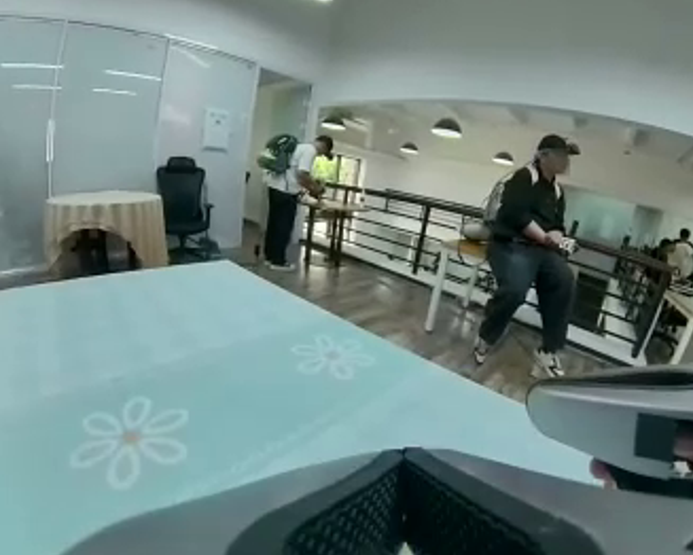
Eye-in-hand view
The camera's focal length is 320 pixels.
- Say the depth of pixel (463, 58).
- ~2.77 m.
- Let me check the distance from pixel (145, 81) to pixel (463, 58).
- ~3.05 m.
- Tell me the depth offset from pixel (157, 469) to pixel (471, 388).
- ~0.23 m.
